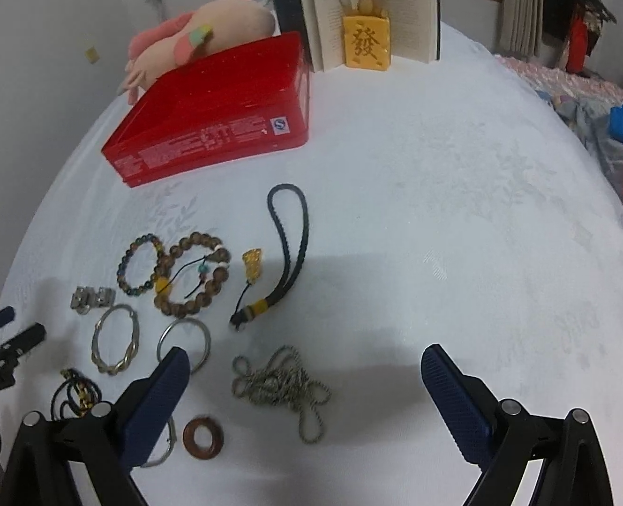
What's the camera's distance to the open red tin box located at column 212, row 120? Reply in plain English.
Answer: Relative to the camera, the open red tin box located at column 212, row 120 sits at a depth of 24.8 centimetres.
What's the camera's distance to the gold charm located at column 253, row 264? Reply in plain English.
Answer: Relative to the camera, the gold charm located at column 253, row 264 sits at a depth of 21.3 centimetres.
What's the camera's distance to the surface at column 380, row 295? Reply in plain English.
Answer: Relative to the camera, the surface at column 380, row 295 sits at a depth of 18.3 centimetres.
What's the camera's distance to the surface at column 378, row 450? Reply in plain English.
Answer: Relative to the camera, the surface at column 378, row 450 sits at a depth of 13.2 centimetres.
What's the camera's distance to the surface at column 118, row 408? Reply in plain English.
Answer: Relative to the camera, the surface at column 118, row 408 sits at a depth of 6.0 centimetres.
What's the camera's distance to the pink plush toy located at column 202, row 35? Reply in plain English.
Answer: Relative to the camera, the pink plush toy located at column 202, row 35 sits at a depth of 34.5 centimetres.
